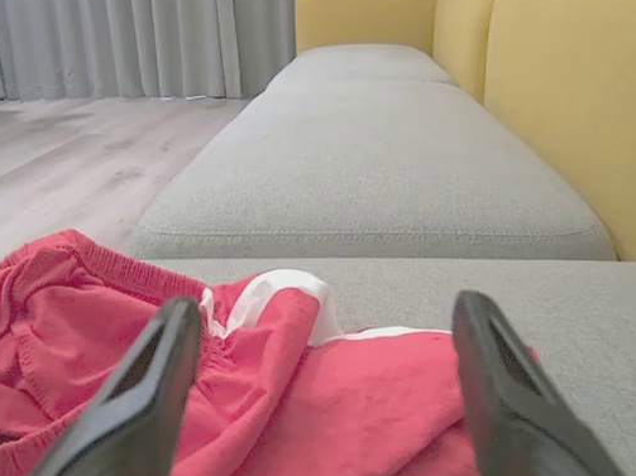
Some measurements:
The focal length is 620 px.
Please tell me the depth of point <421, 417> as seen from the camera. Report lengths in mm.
252 millimeters.

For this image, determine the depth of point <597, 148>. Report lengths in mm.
798 millimeters.

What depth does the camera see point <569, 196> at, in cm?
75.0 centimeters.

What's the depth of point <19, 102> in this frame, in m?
3.721 meters.

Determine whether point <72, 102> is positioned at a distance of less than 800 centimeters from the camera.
Yes.

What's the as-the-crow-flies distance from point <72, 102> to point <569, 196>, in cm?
348.7 centimeters.

